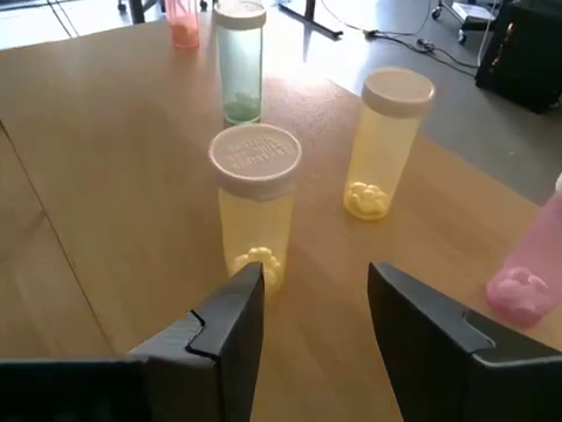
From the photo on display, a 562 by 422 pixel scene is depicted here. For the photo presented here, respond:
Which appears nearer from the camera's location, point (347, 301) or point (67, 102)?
point (347, 301)

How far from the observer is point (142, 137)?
0.712ft

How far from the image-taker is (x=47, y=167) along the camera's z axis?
190 millimetres

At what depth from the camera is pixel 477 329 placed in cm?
6.7

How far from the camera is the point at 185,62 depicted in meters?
0.287

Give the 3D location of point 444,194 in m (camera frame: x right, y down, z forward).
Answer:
(0.087, -0.009, 0.200)

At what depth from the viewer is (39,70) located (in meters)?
0.259

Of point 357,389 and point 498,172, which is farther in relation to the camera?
point 498,172

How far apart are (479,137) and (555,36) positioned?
0.713m

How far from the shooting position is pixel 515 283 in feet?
0.463

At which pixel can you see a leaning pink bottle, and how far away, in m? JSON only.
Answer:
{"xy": [560, 244], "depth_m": 0.122}

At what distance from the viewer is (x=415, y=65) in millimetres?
2616

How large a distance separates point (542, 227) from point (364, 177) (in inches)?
2.67

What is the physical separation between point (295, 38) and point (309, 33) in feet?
0.488

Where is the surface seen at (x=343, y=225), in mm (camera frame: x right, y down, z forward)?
(30, 7, 179)

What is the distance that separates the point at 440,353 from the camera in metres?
0.068

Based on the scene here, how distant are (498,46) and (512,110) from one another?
0.426m

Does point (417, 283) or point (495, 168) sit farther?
point (495, 168)
